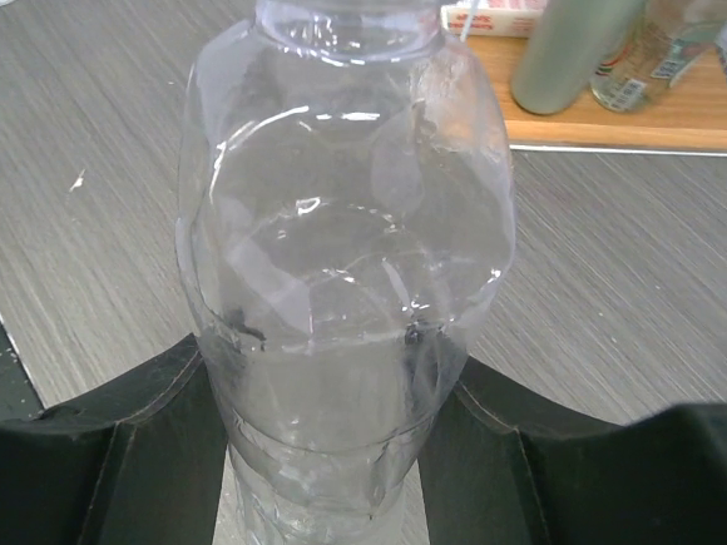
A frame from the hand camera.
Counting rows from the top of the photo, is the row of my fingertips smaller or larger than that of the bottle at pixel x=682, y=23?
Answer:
The row number is larger for the fingertips.
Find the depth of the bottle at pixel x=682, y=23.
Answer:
The depth of the bottle at pixel x=682, y=23 is 35.9 centimeters.
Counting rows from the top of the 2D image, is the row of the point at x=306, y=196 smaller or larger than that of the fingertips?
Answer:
The row number is smaller for the point at x=306, y=196.
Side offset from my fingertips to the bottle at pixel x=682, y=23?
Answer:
The left/right gap between the gripper fingers and the bottle at pixel x=682, y=23 measures 26.1 centimeters to the right.
